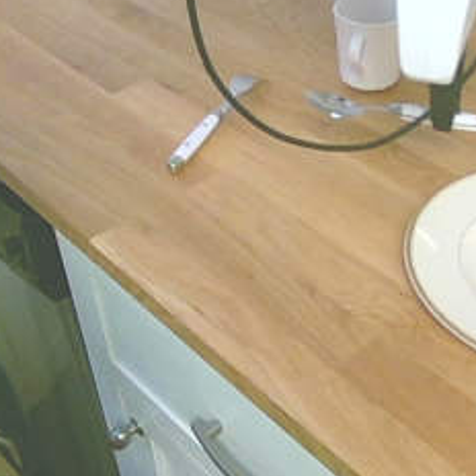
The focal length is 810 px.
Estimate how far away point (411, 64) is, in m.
0.55
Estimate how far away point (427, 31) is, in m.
0.53
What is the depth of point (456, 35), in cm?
52.9
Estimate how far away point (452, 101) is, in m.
0.66
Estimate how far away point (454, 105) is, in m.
0.66
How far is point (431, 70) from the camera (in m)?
0.55
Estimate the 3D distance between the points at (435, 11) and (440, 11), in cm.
0.3
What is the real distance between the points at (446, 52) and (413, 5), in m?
0.04
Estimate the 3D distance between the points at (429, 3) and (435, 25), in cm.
1.5
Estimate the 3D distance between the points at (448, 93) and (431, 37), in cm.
12.3
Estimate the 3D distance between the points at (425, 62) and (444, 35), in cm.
2.3
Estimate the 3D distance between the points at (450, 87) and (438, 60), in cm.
10.8
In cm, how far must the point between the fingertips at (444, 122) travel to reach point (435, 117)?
1.6
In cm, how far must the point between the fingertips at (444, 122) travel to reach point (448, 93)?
4.2
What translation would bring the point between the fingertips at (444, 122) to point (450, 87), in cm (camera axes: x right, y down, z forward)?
-0.1, -2.3, -4.3
